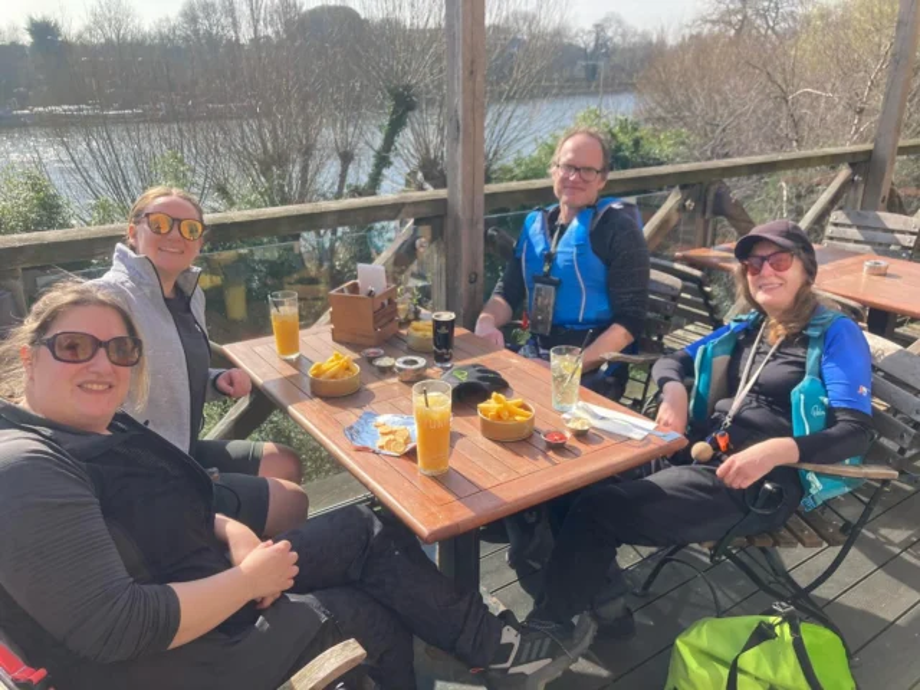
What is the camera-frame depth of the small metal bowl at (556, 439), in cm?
170.6
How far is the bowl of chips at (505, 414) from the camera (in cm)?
176.0
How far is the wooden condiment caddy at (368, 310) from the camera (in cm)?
241.6
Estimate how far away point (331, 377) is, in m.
2.010
